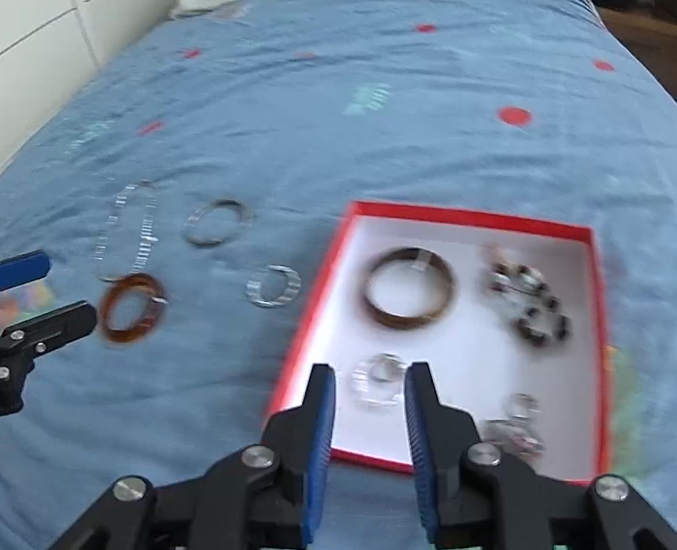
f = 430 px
Prompt: Is pixel (x=539, y=61) further away from the camera than pixel (x=480, y=255)?
1. Yes
2. No
Response: 1. Yes

Prompt: what depth is pixel (x=58, y=414) at
1. 474 mm
2. 313 mm
Response: 2. 313 mm

Prompt: At what distance from the camera does pixel (x=181, y=463) appear?
1. 488 mm
2. 271 mm
3. 150 mm
4. 881 mm
Response: 2. 271 mm

Prompt: please estimate depth for pixel (x=261, y=9)
1. 1026 mm
2. 2090 mm
3. 504 mm
4. 4256 mm
Response: 1. 1026 mm

Prompt: Give the depth of pixel (x=490, y=75) relative to the camera.
1. 559 mm
2. 1001 mm
3. 312 mm
4. 175 mm
Response: 1. 559 mm

